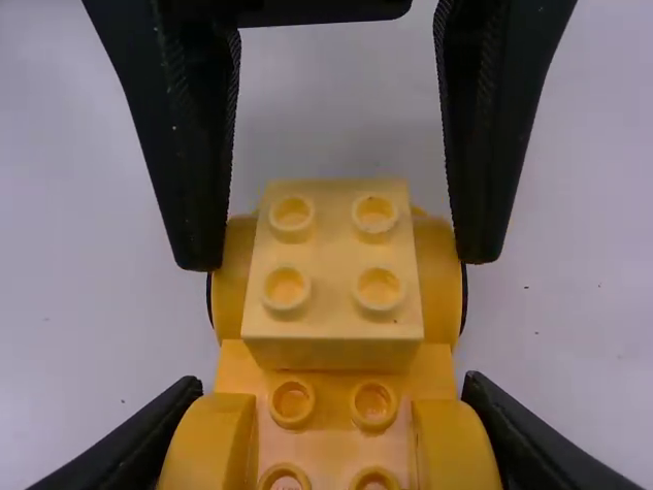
the spot at 471,361 depth value:
10.8 cm
the spot at 480,125 distance to camera:
7.2 cm
line length the spot at 480,125 to the spot at 291,447:
7.0 cm
depth to the spot at 292,271:
7.5 cm
depth to the spot at 2,364:
11.2 cm
distance from the spot at 2,364 to the spot at 471,361:
13.0 cm
